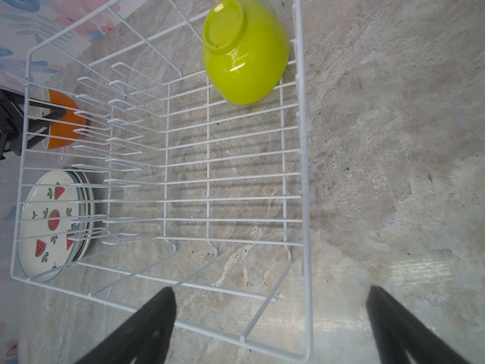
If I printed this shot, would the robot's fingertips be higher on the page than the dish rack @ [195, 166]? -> no
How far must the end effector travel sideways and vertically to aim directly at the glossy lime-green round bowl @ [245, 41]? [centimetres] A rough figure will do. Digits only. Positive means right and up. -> -2, 12
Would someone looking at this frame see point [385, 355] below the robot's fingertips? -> yes
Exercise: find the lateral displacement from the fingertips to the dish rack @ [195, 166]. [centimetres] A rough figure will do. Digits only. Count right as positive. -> -12
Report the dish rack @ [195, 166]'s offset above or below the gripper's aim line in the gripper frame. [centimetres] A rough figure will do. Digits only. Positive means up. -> -4
